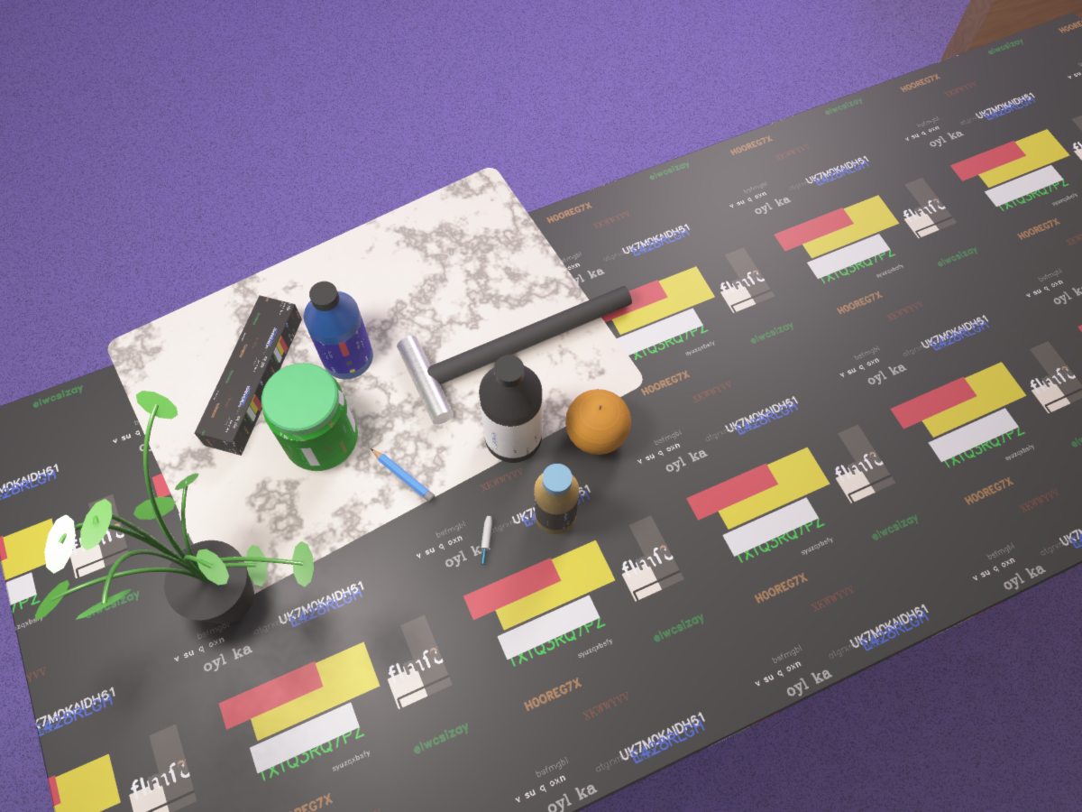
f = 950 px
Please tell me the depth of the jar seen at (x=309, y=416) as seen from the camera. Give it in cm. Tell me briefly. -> 99.0 cm, roughly.
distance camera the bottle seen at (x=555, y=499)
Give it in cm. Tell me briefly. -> 97.2 cm or so.
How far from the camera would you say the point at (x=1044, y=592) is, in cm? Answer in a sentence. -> It's about 165.7 cm away.
